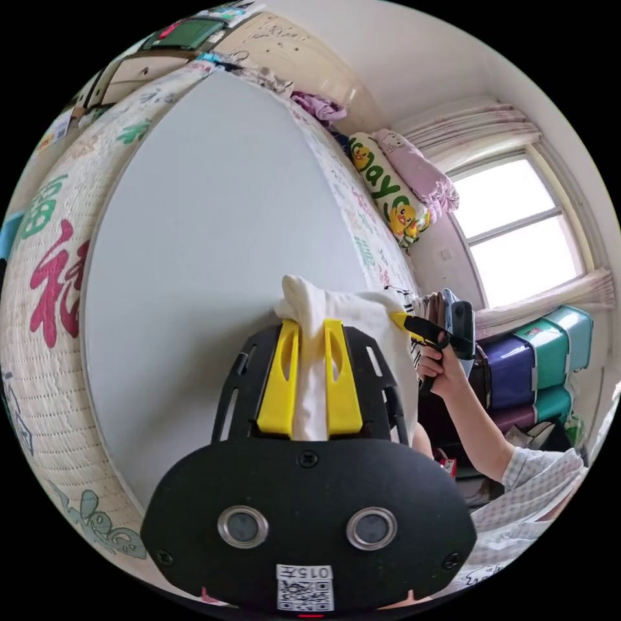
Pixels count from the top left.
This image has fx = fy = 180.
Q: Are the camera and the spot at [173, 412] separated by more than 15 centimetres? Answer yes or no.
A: No.
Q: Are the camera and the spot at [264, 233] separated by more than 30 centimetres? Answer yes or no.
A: No.
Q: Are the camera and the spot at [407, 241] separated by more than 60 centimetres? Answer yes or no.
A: Yes.
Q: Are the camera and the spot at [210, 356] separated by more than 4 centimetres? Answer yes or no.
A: Yes.
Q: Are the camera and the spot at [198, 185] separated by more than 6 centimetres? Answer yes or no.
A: Yes.
